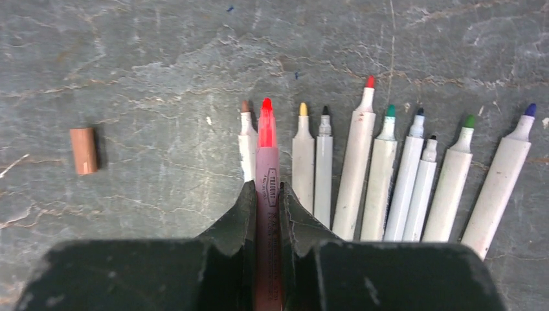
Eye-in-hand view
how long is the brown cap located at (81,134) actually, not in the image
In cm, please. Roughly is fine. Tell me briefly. Estimated 3cm.
